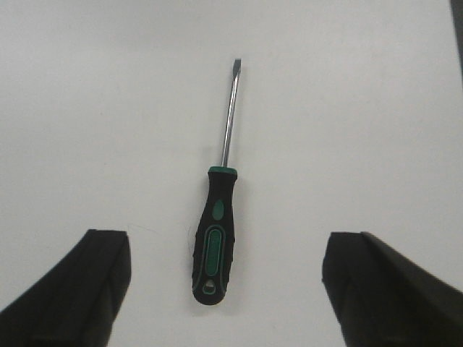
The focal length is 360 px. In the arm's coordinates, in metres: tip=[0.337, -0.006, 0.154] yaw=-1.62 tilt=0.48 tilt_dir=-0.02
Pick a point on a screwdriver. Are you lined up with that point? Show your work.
Screwdriver: pixel (213, 254)
Going straight down, the gripper lands at: (230, 223)
Offset right in the picture ≈ -0.013 m
Offset up in the picture ≈ -0.024 m
Picture right, in the arm's axes = (cos(yaw), sin(yaw)) = (cos(-1.62), sin(-1.62)) = (-0.049, -0.999)
Picture up, in the arm's axes = (-sin(yaw), cos(yaw)) = (0.999, -0.049)
Move = offset right · picture right + offset up · picture up = -0.013 · (-0.049, -0.999) + (-0.024) · (0.999, -0.049) = (-0.023, 0.014) m
Goal = tip + move = (0.337, -0.006) + (-0.023, 0.014) = (0.314, 0.008) m
Distance to move = √((-0.023)² + 0.014²) = 0.027 m
Lined up (within 0.02 m)? 0.027 ≥ 0.02, so no
